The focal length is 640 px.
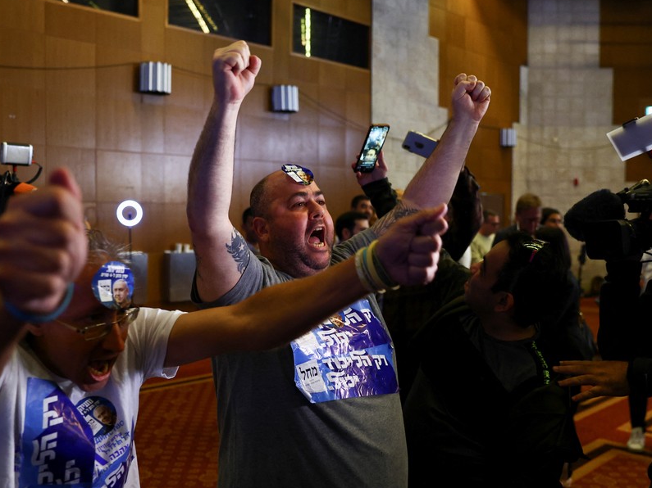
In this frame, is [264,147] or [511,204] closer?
[264,147]

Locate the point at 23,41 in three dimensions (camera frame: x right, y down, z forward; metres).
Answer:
(-3.07, -2.06, 6.40)

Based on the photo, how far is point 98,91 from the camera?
7041 mm

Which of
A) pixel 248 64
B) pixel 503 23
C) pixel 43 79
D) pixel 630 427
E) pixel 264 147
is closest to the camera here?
pixel 248 64

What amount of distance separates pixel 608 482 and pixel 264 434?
285 cm

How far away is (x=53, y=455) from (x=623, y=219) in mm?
1439

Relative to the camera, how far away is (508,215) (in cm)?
1242

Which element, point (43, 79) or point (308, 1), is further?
point (308, 1)

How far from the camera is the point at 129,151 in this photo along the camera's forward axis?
23.9 feet

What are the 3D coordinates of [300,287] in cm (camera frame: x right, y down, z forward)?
(-4, 7, 108)

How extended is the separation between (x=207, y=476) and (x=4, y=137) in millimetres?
4357

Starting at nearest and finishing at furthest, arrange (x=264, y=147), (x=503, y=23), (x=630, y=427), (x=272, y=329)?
(x=272, y=329) < (x=630, y=427) < (x=264, y=147) < (x=503, y=23)

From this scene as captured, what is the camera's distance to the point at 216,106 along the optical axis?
133cm

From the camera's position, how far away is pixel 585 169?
504 inches

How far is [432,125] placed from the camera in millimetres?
10885

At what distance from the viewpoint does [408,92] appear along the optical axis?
409 inches

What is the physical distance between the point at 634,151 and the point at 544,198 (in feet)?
37.8

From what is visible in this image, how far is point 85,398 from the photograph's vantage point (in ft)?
3.88

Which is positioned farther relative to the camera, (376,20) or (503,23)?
(503,23)

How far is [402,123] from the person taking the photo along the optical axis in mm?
10303

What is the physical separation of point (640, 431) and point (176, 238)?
535 centimetres

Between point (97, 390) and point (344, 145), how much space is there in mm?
8482

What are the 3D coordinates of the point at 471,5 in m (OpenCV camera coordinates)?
(2.62, -4.31, 11.65)
